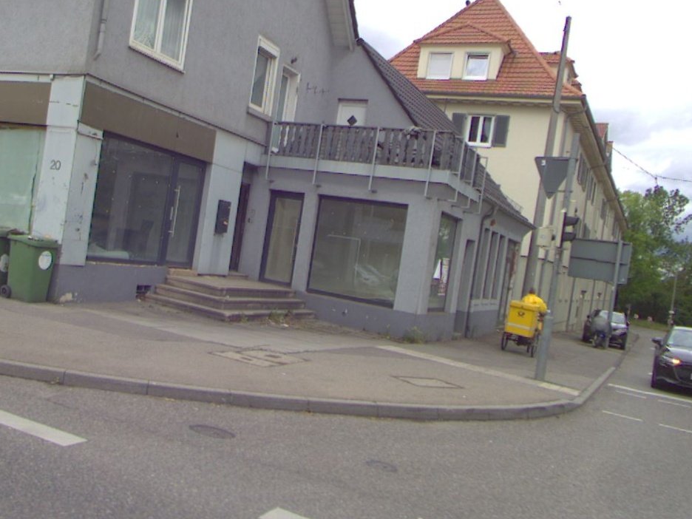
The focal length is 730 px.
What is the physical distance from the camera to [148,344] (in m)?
8.44

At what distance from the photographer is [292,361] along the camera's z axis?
916 cm

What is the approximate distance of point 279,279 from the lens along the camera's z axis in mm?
17088

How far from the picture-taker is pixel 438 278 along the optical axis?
17.2 metres

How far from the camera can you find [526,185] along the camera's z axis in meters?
31.5

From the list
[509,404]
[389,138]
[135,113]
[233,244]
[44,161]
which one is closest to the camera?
[509,404]

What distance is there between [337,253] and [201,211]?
17.9 ft

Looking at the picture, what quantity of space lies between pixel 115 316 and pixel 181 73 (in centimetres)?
522

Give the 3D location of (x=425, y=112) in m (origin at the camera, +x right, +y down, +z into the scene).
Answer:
(2.22, -4.08, 21.50)

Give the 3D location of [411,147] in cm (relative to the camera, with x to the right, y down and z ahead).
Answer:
(134, -229, 1581)

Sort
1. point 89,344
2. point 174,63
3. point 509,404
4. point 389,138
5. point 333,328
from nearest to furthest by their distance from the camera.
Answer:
point 89,344
point 509,404
point 174,63
point 333,328
point 389,138

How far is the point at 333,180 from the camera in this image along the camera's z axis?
53.9 feet

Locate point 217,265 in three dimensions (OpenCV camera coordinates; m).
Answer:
(-2.81, 0.14, 15.75)

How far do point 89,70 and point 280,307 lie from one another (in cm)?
629

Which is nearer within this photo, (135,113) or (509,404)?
(509,404)

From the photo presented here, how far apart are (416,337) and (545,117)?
18455 millimetres

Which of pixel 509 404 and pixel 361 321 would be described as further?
pixel 361 321

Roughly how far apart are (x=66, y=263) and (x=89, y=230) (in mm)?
703

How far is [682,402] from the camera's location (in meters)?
14.6

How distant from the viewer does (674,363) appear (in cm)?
1692

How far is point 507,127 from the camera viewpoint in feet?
104

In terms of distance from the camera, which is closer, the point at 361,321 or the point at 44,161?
the point at 44,161

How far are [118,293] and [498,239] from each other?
42.5ft
